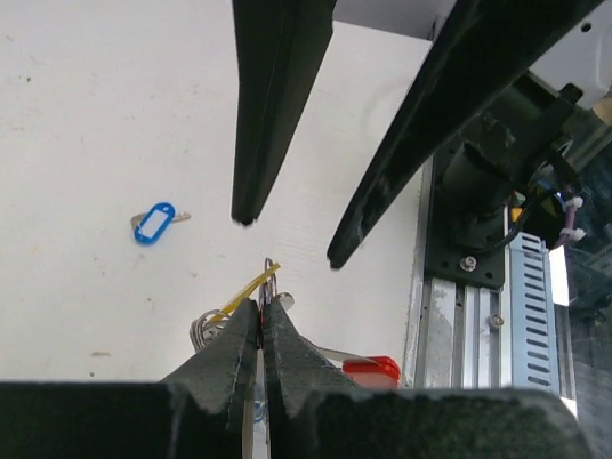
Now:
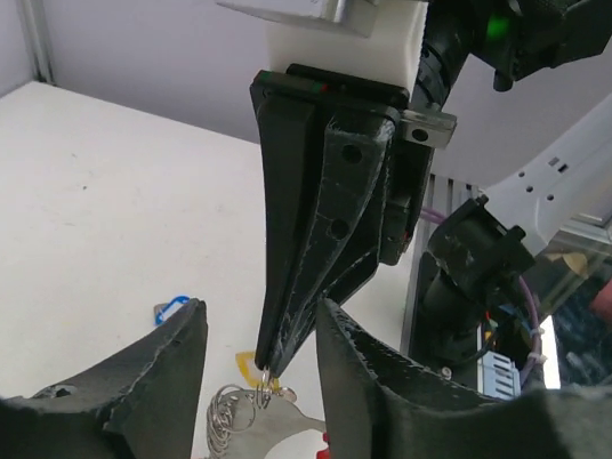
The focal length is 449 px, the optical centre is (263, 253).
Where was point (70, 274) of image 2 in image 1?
[28, 191]
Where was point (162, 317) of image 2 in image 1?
[143, 232]
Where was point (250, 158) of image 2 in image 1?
[224, 18]
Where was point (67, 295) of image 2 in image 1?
[30, 216]
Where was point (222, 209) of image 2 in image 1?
[198, 90]
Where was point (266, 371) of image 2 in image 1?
moved
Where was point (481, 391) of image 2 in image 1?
[508, 276]
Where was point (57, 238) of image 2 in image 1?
[6, 147]
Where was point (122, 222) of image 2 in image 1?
[81, 119]
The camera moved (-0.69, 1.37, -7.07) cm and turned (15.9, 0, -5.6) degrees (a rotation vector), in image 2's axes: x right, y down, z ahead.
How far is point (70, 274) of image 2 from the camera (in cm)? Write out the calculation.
In image 1: (28, 191)
Lens distortion: small
Without the rotation = (28, 191) rotated by (-15.9, 0, 5.6) degrees = (31, 294)
Parallax in x = 31 - 70 = -39 px
Pixels from centre = 31 - 263 = -232 px
Depth = (focal length × move right - pixels from centre × move ahead) / parallax = (449 × (-0.69) - (-232) × (-7.07)) / (-39) = (-309.81 - 1640.24) / (-39) = -1950.05 / (-39) = 50.0 cm
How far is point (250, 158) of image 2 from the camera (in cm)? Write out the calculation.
In image 1: (224, 18)
Lens distortion: small
Without the rotation = (224, 18) rotated by (-15.9, 0, 5.6) degrees = (243, 157)
Parallax in x = 243 - 250 = -7 px, too small to triangulate
Estimated depth ≈ 69.9 cm
